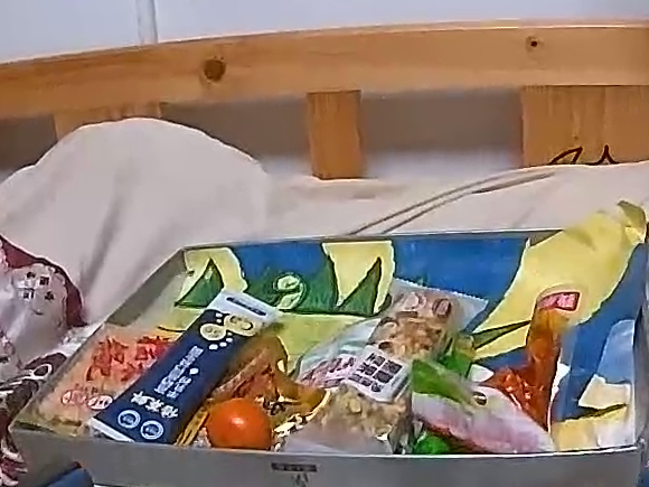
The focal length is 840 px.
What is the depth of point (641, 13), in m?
0.717
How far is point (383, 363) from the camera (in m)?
0.431
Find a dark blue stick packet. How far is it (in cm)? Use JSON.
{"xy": [178, 380], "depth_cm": 48.4}
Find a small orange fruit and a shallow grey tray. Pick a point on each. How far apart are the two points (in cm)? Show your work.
Small orange fruit: pixel (240, 424), depth ≈ 41.5 cm
Shallow grey tray: pixel (469, 486), depth ≈ 38.2 cm
Gap across the image ≈ 11.4 cm
Depth gap = 41.5 - 38.2 = 3.3 cm
Distance = sqrt(gap across the image^2 + depth gap^2) = sqrt(11.4^2 + 3.3^2) = 11.9 cm
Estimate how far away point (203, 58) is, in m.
0.740
